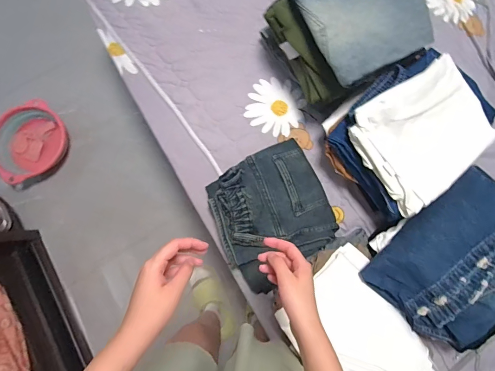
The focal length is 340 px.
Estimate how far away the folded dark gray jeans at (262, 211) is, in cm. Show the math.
Opposite edges: (211, 182), (273, 289)
Actual span ≈ 28.5 cm
Apparent span = √((273 - 211)² + (289 - 182)²) = 124 px
Distance from the camera = focal length · actual span / apparent span = 340 · 28.5 / 124 = 78.1 cm
